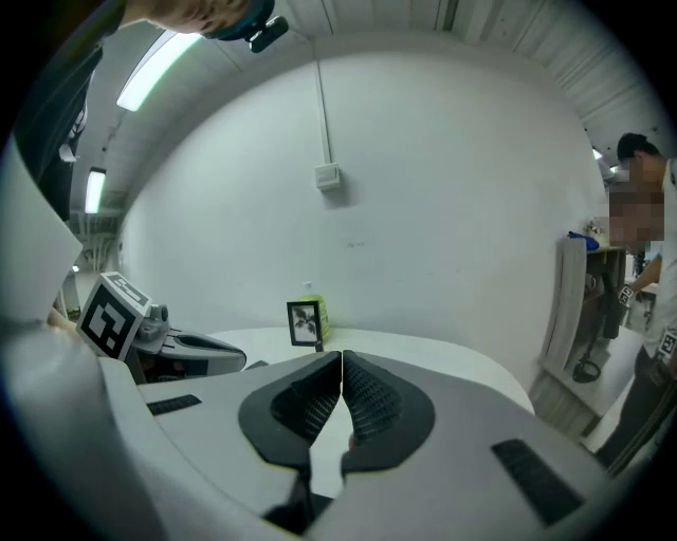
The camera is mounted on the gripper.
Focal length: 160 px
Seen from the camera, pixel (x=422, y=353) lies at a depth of 383 millimetres.
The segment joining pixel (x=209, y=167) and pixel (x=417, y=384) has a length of 1245 millimetres.
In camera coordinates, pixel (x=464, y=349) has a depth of 351 millimetres.
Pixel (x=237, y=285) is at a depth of 725 millimetres.
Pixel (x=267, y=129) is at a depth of 597 millimetres.
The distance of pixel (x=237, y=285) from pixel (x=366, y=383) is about 848 millimetres.
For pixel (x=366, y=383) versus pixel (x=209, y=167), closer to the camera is pixel (x=366, y=383).
